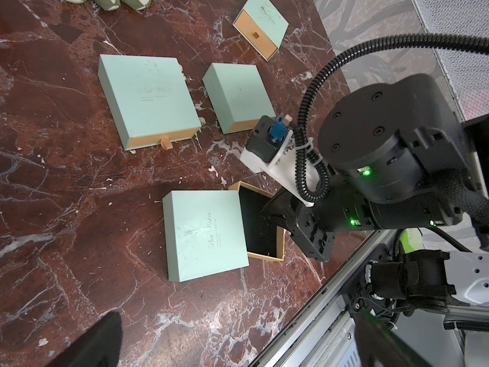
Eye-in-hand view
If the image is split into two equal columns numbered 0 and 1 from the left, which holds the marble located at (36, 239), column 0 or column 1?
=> column 0
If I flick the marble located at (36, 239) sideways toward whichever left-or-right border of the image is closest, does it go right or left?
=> left
